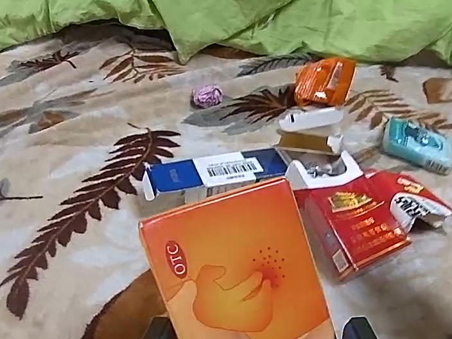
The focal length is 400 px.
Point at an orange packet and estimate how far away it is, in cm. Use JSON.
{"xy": [324, 81], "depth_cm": 44.4}
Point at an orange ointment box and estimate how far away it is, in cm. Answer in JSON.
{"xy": [231, 258], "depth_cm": 10.8}
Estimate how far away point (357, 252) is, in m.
0.245
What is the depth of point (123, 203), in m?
0.295
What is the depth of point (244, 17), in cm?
54.4
